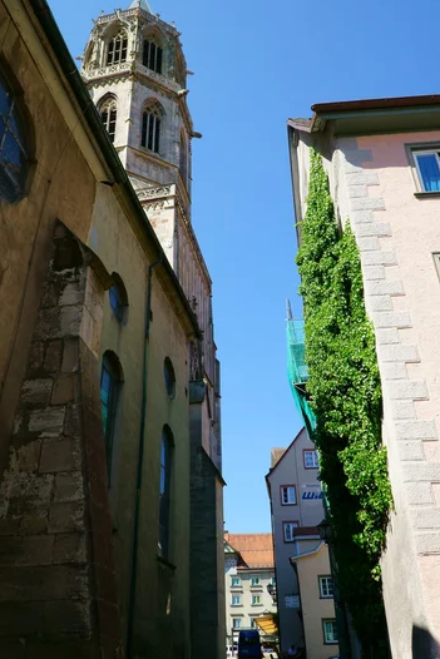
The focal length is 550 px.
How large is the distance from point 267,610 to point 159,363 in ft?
179

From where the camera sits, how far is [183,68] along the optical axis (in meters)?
43.8

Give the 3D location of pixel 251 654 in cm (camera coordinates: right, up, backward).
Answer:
(210, -2182, -3643)

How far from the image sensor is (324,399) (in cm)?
1006

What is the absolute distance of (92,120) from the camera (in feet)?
33.9

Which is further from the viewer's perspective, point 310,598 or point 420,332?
point 310,598

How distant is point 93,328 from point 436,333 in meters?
5.27

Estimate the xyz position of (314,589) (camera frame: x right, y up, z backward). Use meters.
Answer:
(4.56, -12.62, -26.42)

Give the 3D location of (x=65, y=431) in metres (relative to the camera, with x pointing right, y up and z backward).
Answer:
(-1.80, -1.19, -6.42)

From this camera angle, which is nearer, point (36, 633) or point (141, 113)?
point (36, 633)

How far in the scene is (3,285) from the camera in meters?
7.04

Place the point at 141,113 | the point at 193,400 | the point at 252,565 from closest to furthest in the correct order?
the point at 193,400 → the point at 141,113 → the point at 252,565

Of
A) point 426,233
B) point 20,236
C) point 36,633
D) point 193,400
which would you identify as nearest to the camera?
point 36,633

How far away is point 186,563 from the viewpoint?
1460 cm

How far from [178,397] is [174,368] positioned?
0.86 meters

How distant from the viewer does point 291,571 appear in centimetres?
3372

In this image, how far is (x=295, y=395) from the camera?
16926 mm

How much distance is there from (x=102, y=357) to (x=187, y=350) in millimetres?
7626

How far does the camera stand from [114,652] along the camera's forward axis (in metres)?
5.26

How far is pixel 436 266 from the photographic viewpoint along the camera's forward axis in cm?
935

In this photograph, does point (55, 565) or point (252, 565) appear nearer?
point (55, 565)

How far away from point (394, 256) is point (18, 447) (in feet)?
22.2

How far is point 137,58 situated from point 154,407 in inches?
1331
